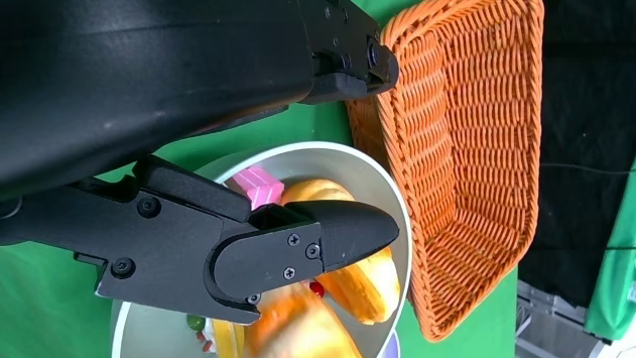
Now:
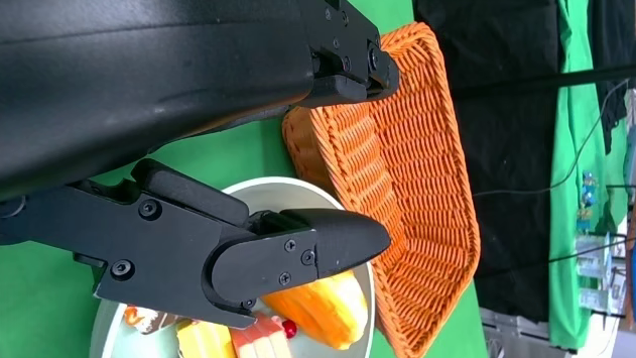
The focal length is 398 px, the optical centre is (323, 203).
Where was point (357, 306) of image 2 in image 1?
[387, 290]
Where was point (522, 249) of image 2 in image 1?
[579, 230]
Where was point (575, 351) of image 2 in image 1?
[609, 341]
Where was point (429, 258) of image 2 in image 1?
[476, 233]
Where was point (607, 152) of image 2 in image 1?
out of view
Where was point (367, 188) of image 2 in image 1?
[423, 150]
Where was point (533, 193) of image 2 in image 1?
[608, 173]
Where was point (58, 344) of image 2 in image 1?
[91, 273]
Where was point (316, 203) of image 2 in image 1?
[365, 171]
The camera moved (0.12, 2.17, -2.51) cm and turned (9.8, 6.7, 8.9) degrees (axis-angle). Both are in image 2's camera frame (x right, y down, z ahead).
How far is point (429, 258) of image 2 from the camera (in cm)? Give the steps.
Match in image 1: (476, 233)
Lens distortion: small
With the camera's turn undone = (476, 233) rotated by (-9.8, -6.7, -8.9) degrees = (435, 280)
Shift in y = 280 - 258 = 22 px
Pixels from centre = 280 - 203 = 77 px
Depth = (focal length * move down - pixels from centre * move ahead) / shift = (398 * 2.17 - 77 * (-2.51)) / 22 = (863.66 - (-193.27)) / 22 = 1056.93 / 22 = 48.0 cm
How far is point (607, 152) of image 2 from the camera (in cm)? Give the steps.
Match in image 1: out of view, so can't triangulate
Depth by eye: about 100.8 cm
